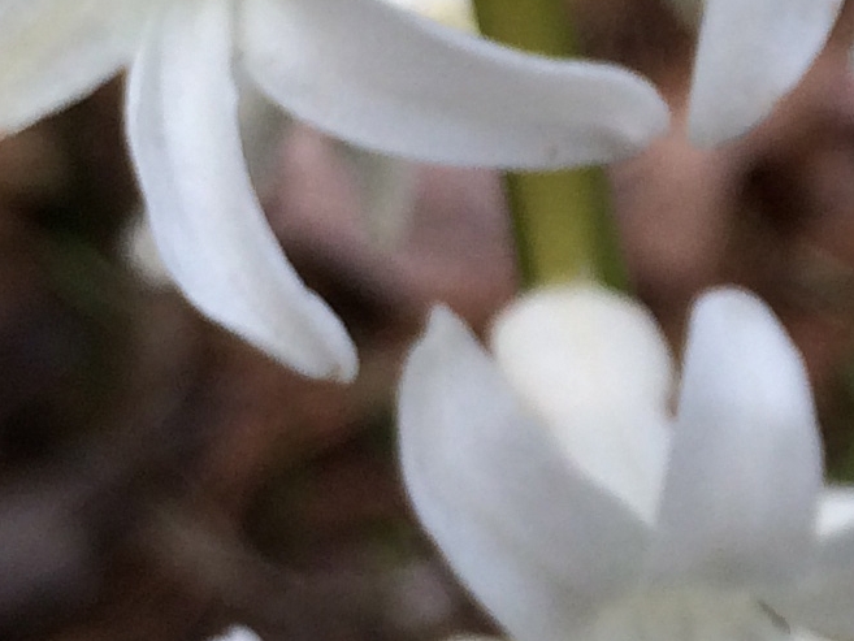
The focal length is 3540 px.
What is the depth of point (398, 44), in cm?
17.8
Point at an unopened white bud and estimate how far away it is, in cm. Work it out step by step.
Position in the image: (593, 381)
Edge pixels: (536, 287), (659, 490)
Span in pixels = √((659 − 536)² + (490 − 287)²) = 237 px
Physical span ≈ 1.4 cm
Depth = focal length × physical span / span in pixels = 3540 × 1.4 / 237 = 20.9 cm
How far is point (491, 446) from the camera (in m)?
0.180
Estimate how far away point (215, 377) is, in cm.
39.0
